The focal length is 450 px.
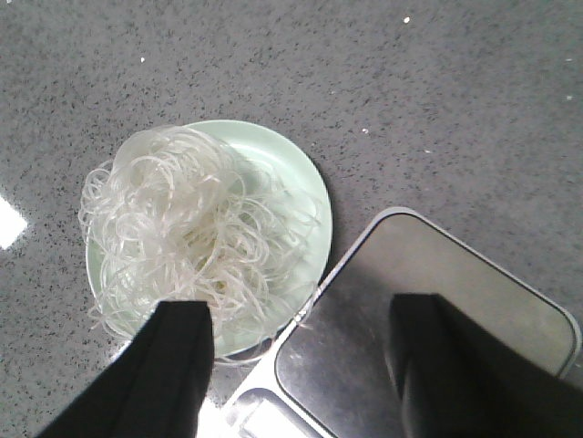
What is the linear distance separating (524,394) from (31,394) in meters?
0.349

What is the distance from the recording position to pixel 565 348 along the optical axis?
26.4cm

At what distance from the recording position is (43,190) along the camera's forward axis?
1.252 ft

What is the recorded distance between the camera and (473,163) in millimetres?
350

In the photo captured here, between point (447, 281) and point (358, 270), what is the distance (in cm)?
5.6

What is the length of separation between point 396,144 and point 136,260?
21.8 cm

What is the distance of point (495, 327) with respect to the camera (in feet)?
0.894

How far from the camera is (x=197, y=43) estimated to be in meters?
0.420

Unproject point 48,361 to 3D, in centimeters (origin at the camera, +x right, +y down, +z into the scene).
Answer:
(-17.4, 11.1, 32.9)

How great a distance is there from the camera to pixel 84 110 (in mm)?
407

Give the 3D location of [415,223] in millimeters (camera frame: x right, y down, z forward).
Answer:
(85, 10, 299)

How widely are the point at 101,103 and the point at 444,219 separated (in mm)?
311

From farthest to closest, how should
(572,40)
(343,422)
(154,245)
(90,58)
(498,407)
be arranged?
1. (90,58)
2. (572,40)
3. (154,245)
4. (343,422)
5. (498,407)

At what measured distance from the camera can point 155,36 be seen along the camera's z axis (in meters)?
0.429

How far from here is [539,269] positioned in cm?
31.6

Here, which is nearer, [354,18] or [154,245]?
[154,245]

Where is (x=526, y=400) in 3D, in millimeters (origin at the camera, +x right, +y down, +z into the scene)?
(37, 30, 70)

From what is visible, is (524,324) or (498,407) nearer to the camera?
(498,407)

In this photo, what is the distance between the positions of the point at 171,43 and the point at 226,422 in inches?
12.94

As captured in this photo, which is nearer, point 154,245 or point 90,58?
point 154,245

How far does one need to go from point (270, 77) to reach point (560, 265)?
0.271m

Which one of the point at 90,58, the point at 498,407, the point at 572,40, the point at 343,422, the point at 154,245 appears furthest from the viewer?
the point at 90,58

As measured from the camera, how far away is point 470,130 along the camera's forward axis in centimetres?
36.1
